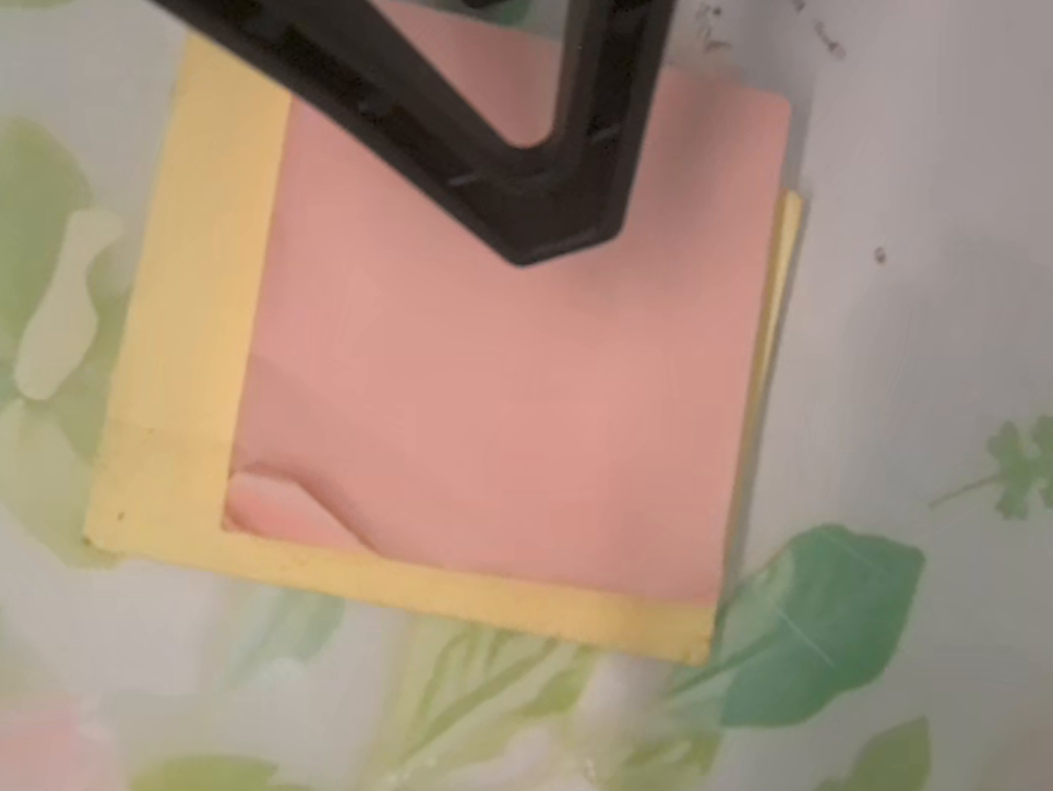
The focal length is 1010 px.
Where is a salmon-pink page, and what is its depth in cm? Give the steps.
Location: (483, 418)
Edge pixels: (264, 274), (756, 348)
Apparent span = sqrt((756 - 264)^2 + (348 - 274)^2) = 498 px
Actual span: about 7.7 cm
Depth = focal length * actual span / apparent span = 1010 * 7.7 / 498 = 15.6 cm
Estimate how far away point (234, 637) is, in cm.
16.7
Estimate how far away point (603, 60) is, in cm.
10.9
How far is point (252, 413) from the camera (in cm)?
15.3
